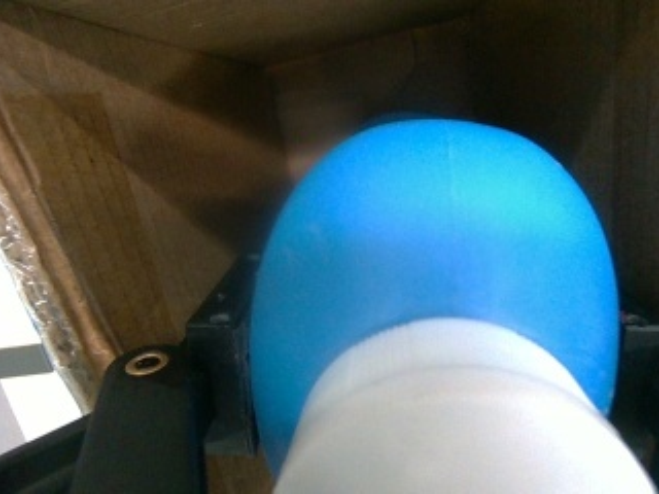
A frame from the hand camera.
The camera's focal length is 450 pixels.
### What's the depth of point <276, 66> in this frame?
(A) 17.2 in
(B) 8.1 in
B

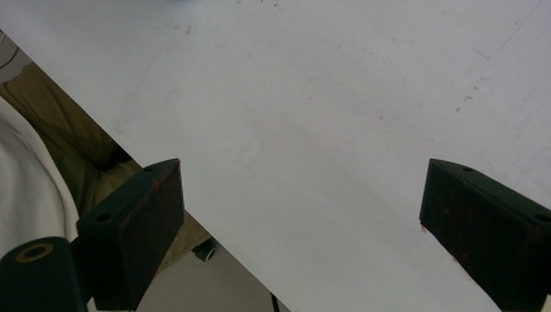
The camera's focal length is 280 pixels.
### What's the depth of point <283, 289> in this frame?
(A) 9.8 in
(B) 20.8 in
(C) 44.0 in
A

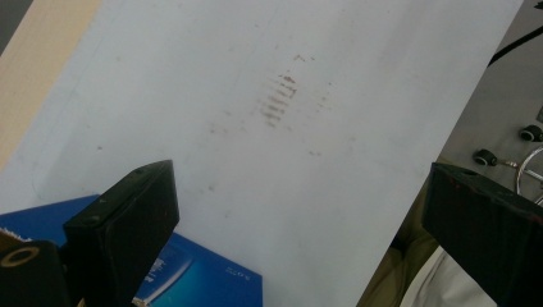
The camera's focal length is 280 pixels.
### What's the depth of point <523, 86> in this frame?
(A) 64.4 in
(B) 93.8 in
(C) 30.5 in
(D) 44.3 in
D

